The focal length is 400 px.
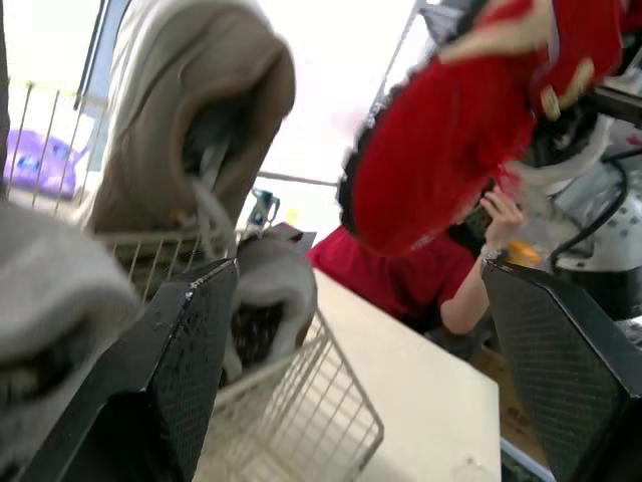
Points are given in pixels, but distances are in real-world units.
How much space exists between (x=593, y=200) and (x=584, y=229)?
0.022 meters

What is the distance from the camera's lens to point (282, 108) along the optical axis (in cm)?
19.2

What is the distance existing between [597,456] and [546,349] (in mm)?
18

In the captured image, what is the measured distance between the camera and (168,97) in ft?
0.571

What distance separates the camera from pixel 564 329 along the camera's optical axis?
0.069 m

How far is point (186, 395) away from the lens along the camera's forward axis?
0.068 m

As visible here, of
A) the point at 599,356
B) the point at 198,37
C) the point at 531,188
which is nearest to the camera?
the point at 599,356

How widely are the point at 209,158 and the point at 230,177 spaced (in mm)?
17

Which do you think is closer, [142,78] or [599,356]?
[599,356]

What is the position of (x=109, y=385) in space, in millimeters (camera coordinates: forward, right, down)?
(57, -31, 21)

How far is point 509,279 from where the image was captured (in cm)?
9.0

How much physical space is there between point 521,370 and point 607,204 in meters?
0.263

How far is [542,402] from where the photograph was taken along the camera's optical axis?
7.5 cm

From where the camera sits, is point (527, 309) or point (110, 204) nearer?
point (527, 309)

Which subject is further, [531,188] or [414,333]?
[414,333]

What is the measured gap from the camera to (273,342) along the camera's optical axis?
8.53 inches

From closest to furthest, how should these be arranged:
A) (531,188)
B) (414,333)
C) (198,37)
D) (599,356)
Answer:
1. (599,356)
2. (198,37)
3. (531,188)
4. (414,333)

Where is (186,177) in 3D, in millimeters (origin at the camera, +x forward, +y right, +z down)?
(190, -66, -30)

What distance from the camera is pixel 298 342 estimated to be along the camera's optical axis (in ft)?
0.773

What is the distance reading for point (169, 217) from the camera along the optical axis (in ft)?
0.643

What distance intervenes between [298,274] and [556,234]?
221 millimetres

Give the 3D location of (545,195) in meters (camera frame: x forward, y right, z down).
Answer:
(0.285, 0.163, -0.033)

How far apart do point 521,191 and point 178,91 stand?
22.9cm
